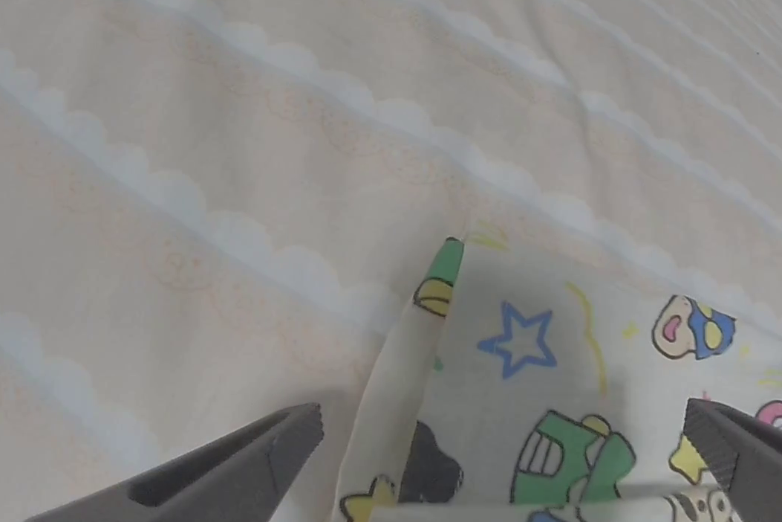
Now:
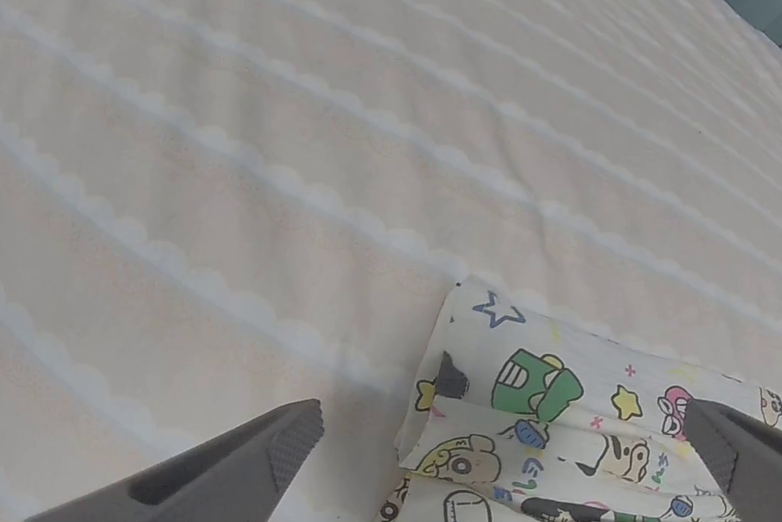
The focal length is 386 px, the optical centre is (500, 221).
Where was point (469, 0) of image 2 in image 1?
out of view
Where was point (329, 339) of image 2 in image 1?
[277, 241]
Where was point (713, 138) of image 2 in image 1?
[771, 63]
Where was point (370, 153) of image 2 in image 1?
[362, 12]
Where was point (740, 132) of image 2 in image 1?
out of view
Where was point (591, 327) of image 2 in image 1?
[648, 252]
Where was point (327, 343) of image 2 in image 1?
[275, 246]
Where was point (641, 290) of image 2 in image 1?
[706, 213]
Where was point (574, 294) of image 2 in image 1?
[626, 207]
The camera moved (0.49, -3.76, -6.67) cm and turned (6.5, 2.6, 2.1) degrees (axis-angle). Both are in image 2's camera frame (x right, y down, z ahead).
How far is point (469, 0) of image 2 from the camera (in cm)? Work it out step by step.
Same point in image 1: out of view, so can't triangulate
Depth ~ 38.6 cm
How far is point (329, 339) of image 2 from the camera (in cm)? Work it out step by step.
Same point in image 1: (277, 241)
Lens distortion: too large to triangulate
Depth ~ 18.7 cm
